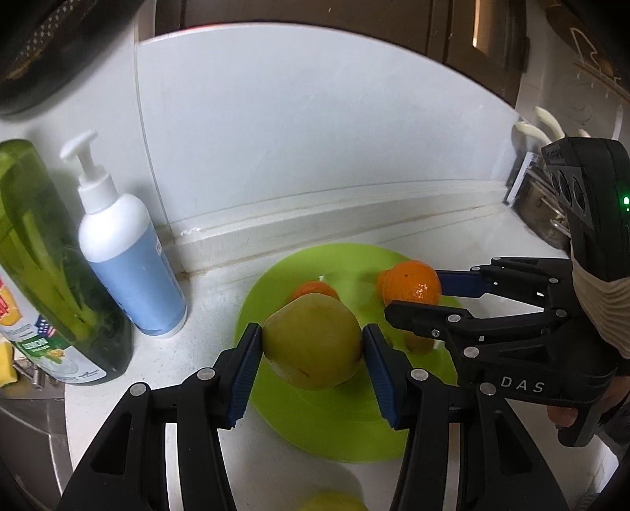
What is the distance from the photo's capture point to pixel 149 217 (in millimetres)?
142

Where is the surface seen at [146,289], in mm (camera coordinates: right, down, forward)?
(-123, 17, 149)

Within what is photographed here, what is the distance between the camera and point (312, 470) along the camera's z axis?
0.427 feet

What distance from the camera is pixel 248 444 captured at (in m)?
0.14

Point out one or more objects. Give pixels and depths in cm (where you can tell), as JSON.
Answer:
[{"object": "green plate", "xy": [335, 425], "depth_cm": 14.7}, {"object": "small green fruit", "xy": [335, 503]}, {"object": "green dish soap bottle", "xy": [47, 283]}, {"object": "large yellow-green fruit", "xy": [311, 340], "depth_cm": 9.8}]

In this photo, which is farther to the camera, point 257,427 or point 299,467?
point 257,427

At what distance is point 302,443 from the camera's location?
5.15 inches

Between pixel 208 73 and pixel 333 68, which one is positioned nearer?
pixel 208 73

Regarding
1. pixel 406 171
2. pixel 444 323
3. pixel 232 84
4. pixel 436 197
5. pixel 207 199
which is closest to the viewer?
pixel 444 323

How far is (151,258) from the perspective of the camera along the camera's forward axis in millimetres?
144

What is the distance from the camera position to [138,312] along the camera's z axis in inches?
6.10

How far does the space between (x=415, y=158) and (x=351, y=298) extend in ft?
0.72

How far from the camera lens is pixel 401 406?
0.211 feet

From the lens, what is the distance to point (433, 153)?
29.8 centimetres

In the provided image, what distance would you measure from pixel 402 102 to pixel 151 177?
0.28 m

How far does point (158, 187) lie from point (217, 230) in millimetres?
79

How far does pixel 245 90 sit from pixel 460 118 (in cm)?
30.8

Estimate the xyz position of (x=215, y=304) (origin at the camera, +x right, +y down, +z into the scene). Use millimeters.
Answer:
(-97, 38, 229)
